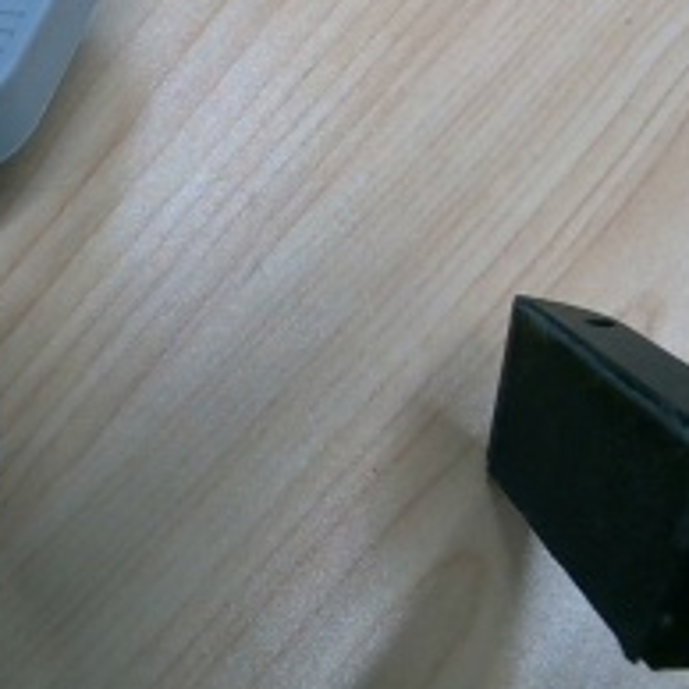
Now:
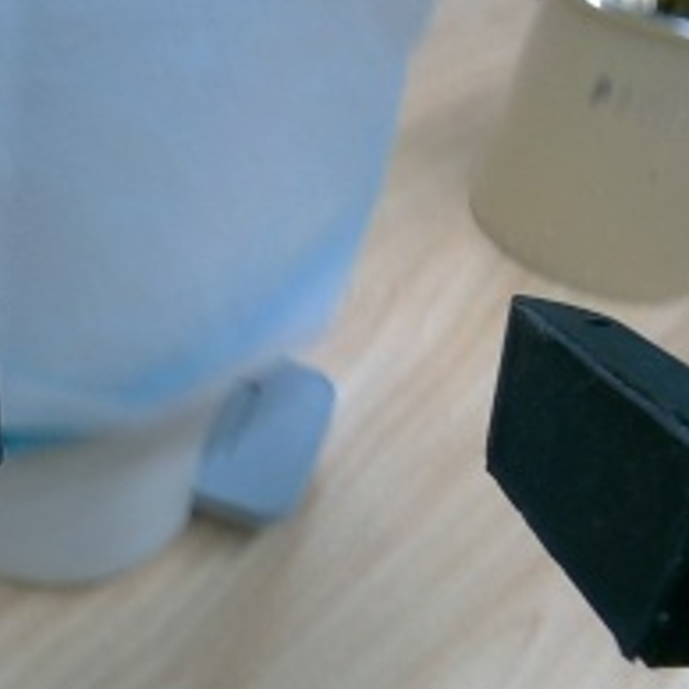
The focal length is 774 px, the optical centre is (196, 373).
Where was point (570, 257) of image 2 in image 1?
out of view
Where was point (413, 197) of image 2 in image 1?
out of view
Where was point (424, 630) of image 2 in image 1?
[396, 376]
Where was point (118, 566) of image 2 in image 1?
out of view
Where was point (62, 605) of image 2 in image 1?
out of view
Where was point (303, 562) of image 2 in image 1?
[107, 268]
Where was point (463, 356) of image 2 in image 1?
out of view
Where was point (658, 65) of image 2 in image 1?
out of view
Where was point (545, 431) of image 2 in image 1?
on the gripper
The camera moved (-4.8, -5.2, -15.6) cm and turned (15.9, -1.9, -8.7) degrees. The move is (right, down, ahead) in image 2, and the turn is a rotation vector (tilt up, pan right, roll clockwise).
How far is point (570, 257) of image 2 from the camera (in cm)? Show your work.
Same point in image 1: out of view, so can't triangulate
Estimated depth ≈ 37.0 cm
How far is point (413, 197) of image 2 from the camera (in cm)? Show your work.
Same point in image 1: out of view, so can't triangulate
Estimated depth ≈ 42.6 cm
